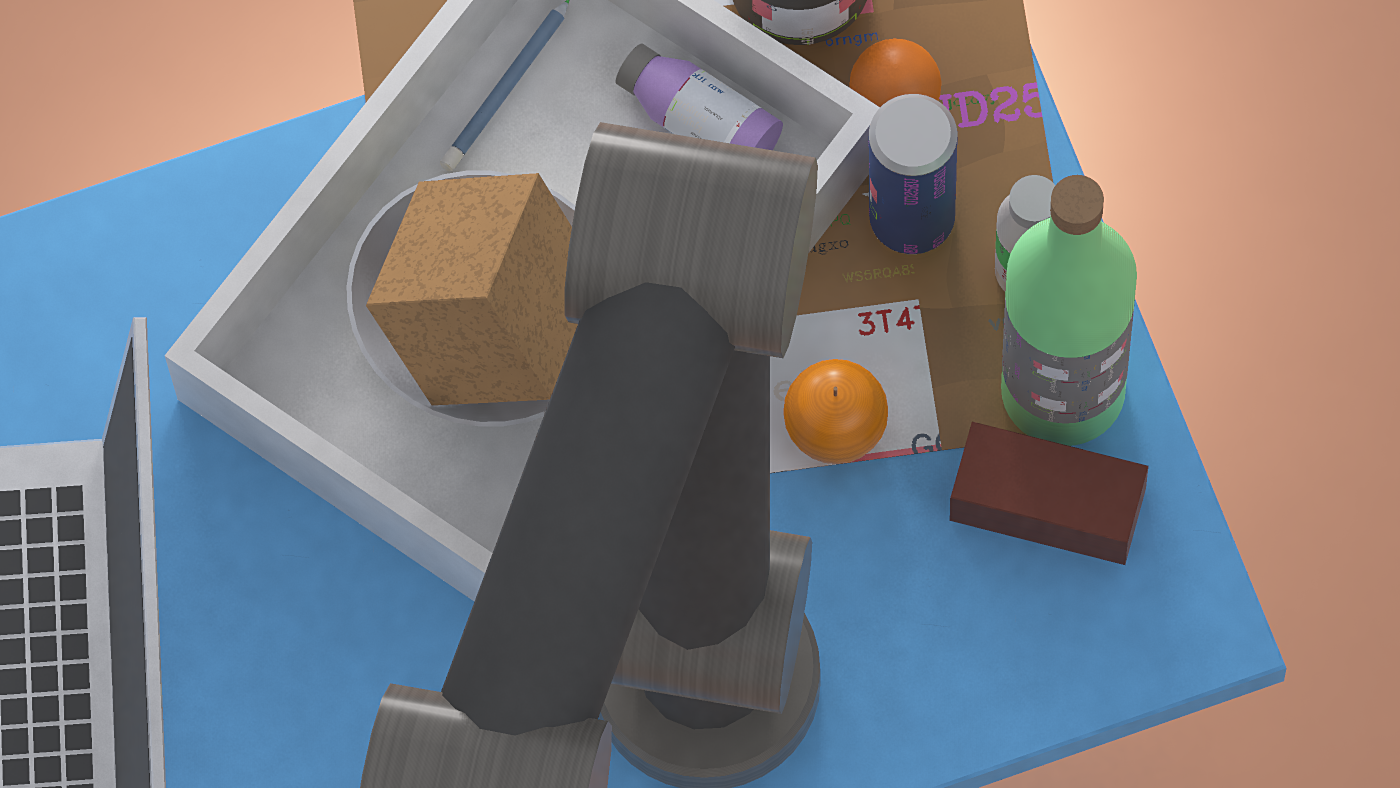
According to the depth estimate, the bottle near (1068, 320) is 3.6 meters from the camera.
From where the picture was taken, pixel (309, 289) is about 3.9 meters away.
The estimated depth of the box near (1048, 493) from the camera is 3.8 meters.
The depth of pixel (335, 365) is 3.9 meters.
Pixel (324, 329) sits 3.9 meters from the camera.
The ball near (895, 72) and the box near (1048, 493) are 0.3 meters apart.
